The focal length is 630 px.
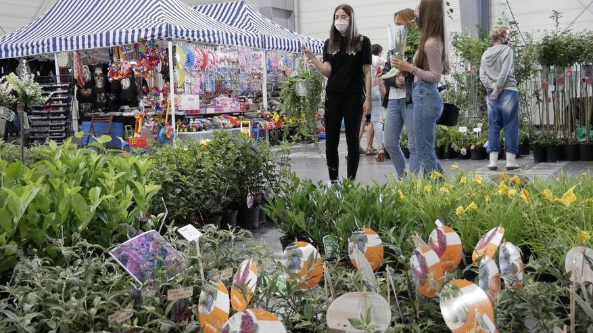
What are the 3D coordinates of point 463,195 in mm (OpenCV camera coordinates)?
(701, 124, 2625)

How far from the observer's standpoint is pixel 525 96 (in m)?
9.37

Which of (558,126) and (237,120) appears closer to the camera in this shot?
(558,126)

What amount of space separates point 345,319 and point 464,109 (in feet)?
28.5

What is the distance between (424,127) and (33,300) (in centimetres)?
324

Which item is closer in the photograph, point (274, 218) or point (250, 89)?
point (274, 218)

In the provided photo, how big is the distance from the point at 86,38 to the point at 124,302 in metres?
8.66

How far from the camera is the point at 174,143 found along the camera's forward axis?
14.2 ft

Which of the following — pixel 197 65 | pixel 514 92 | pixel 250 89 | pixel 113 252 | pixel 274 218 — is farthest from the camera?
pixel 250 89

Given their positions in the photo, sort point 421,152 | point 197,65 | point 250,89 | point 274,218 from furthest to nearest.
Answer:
point 250,89 > point 197,65 > point 421,152 > point 274,218

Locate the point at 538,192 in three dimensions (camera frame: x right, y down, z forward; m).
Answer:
(1.03, 0.11, 2.66)

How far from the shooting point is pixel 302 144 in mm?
12527

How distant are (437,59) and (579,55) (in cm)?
420

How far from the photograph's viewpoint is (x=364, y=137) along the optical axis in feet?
44.4

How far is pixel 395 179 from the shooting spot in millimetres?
3114

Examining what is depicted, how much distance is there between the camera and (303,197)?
2851mm

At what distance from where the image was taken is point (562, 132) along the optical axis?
25.8 feet

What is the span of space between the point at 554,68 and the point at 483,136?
125 centimetres

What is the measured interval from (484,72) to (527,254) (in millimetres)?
4789

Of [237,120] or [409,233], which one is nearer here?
[409,233]

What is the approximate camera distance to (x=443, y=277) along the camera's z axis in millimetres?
1554

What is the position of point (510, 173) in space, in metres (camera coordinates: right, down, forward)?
(2.16, 0.07, 6.30)

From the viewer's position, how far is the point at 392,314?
1571mm
